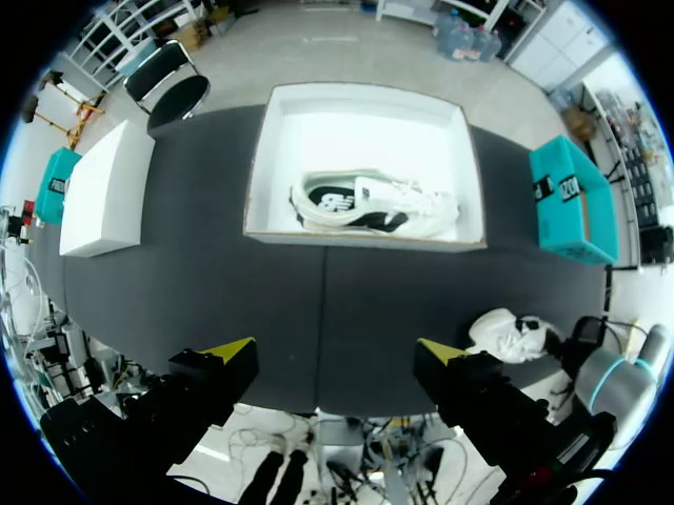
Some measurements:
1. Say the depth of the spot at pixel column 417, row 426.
37.7 inches
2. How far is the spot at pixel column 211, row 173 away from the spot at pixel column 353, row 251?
13.8 inches
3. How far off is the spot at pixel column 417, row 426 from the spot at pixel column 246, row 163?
56.9 inches
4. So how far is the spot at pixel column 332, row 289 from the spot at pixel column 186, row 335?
13.5 inches
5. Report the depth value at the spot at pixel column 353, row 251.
15.7 inches
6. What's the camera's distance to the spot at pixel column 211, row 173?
15.8 inches
